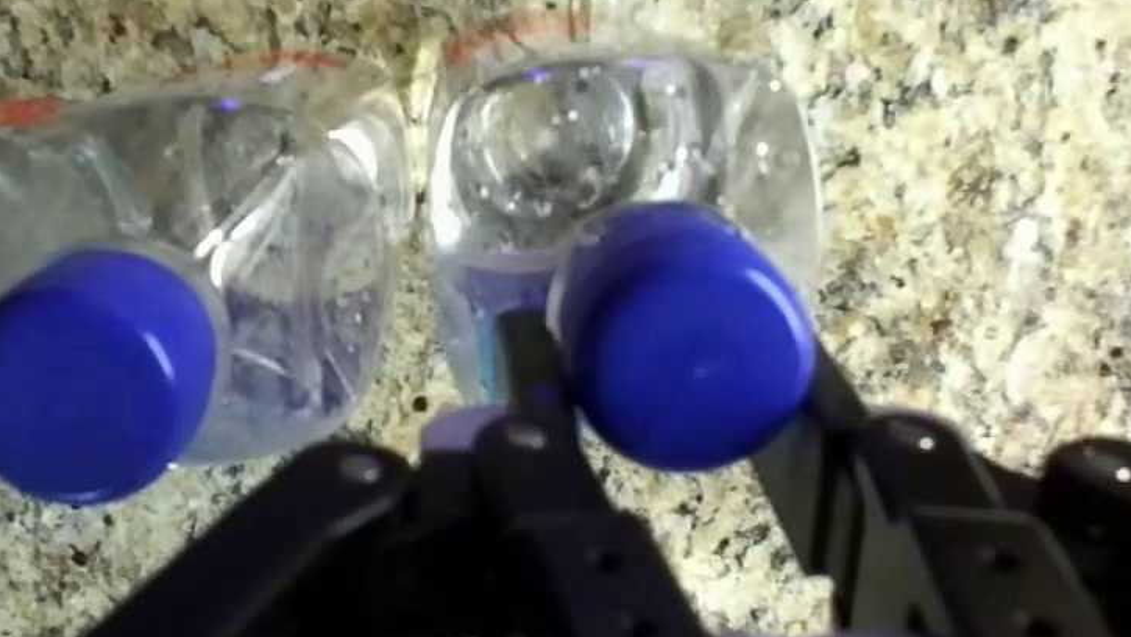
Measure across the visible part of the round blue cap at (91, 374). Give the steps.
True span: about 2.9 cm
Endpoints: (28, 280), (158, 475)
Span in the image = sqrt((158 - 28)^2 + (475 - 280)^2) = 234 px
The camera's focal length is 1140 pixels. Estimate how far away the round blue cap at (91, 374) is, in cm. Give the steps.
Distance from the camera = focal length * true span / span in the image = 1140 * 2.9 / 234 = 14.1 cm
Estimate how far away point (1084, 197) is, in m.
0.313
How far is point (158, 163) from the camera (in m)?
0.175
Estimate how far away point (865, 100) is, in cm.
30.7
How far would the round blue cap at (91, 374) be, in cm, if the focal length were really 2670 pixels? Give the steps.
Distance from the camera = focal length * true span / span in the image = 2670 * 2.9 / 234 = 33.1 cm
